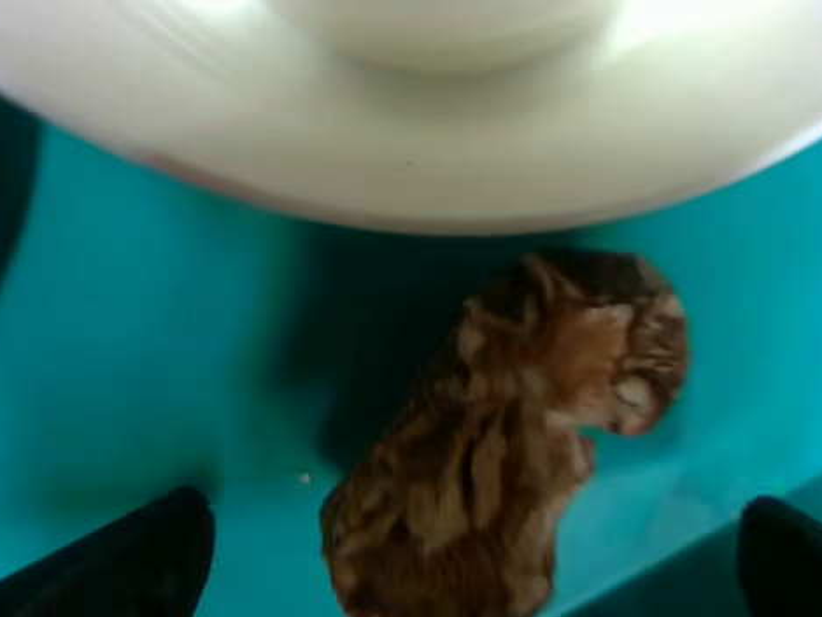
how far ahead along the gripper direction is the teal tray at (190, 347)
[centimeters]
Approx. 1.2 cm.
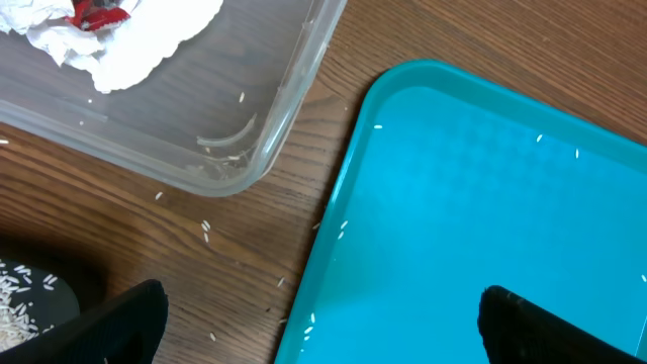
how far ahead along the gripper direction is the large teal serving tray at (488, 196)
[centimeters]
Approx. 15.0 cm.
